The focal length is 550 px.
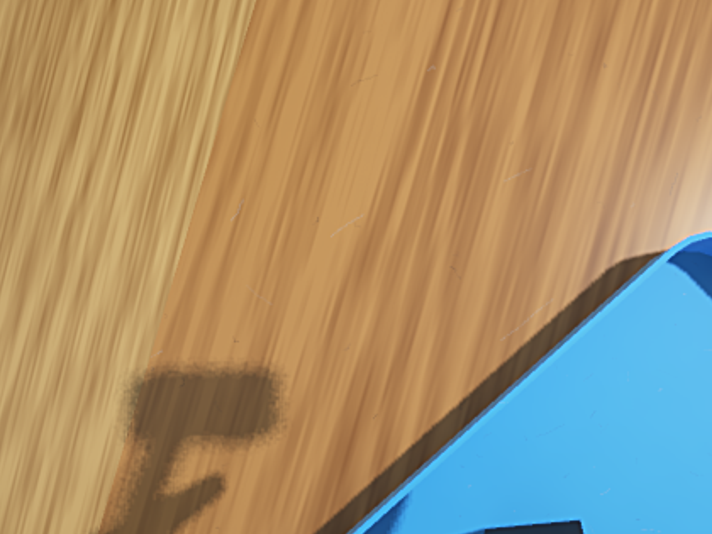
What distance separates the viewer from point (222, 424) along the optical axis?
0.259 m

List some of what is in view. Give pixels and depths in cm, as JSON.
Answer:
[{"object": "tray", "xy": [692, 517], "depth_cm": 18.8}]

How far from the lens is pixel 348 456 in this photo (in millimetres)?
239

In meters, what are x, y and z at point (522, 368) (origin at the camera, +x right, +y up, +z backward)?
(0.071, -0.043, -0.220)

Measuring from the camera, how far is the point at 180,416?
0.266 m

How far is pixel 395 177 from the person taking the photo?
0.247m

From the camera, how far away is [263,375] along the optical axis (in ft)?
0.840

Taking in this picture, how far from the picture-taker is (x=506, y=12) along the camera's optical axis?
0.240m

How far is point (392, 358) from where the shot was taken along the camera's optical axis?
0.781ft

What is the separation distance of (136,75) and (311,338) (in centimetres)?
15.2

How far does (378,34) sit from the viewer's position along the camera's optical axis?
0.843 ft

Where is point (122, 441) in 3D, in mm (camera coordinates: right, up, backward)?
(-101, -81, -277)
